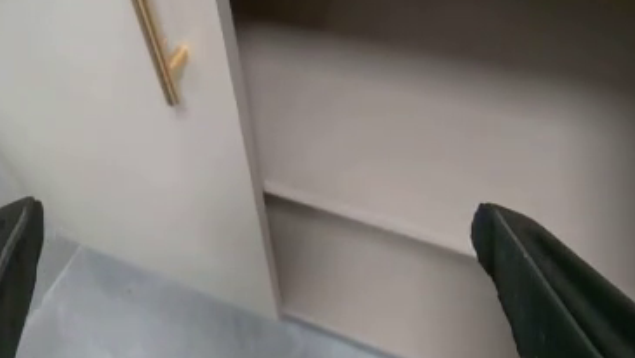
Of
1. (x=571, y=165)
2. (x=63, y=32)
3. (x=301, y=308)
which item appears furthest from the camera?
(x=301, y=308)

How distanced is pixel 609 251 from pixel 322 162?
273mm

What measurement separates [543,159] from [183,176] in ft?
1.183

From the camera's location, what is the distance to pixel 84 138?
590 millimetres

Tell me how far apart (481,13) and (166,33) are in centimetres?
45.8

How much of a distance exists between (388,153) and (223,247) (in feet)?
0.747

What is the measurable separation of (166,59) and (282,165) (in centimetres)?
21.8

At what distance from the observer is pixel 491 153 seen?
0.615m

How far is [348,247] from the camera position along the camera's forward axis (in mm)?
853

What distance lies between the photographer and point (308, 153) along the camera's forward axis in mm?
620

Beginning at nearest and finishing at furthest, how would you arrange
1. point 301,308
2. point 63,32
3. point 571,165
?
point 63,32
point 571,165
point 301,308

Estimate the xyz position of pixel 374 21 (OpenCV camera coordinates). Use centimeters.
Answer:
(6.6, -19.2, 73.7)

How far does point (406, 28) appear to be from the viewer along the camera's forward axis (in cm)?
73.4

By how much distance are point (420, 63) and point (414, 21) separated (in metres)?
0.072

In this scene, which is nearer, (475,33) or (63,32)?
(63,32)

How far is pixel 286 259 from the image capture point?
0.845 meters

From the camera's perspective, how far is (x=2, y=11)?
0.455 m

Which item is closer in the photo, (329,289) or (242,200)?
(242,200)

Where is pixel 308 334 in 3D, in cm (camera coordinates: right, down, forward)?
(-1.5, 25.1, 90.6)

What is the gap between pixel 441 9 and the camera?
2.465 ft

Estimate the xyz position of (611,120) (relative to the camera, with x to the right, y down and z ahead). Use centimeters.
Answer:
(29.1, -5.6, 63.4)

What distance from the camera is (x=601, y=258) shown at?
0.540 meters
